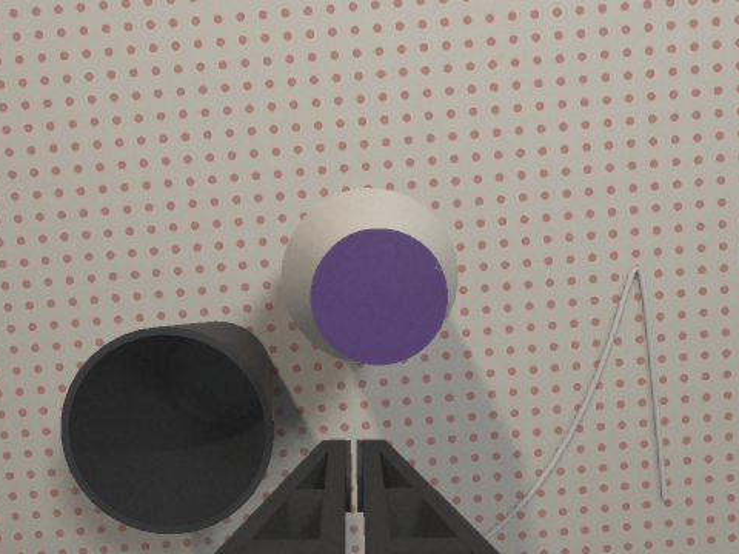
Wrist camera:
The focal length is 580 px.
> Of pixel (251, 91) and the bottle at pixel (370, 276), which is a longer way from the camera?
pixel (251, 91)
> Say the depth of pixel (536, 163). Answer in centimeters.
29.6 cm
> Is the cup at pixel (171, 425) less than 13 cm away from where the picture was taken? Reply YES or NO.
NO
> Please compute the straight-line distance between the bottle at pixel (370, 276) and the cup at pixel (171, 425). Answer in centimeters.
19.5 cm
> How far does pixel (142, 79) sit from pixel (662, 133)? Answer in centimeters.
26.3 cm
> Can you tell how far pixel (342, 11) is from the camera? Answer in centimeters.
28.6 cm
